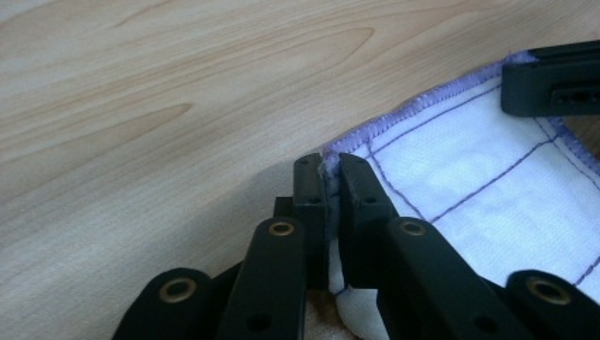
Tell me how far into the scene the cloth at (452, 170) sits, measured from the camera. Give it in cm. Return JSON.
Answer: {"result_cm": 10.8}
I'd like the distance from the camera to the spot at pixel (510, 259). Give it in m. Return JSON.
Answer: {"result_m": 0.096}
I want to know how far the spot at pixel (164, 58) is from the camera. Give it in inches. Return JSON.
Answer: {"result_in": 4.9}
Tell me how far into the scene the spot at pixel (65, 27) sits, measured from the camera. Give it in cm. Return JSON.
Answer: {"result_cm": 12.0}
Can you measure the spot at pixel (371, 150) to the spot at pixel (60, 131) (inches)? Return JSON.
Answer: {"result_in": 4.2}
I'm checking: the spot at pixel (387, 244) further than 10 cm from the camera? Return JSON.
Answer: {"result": false}
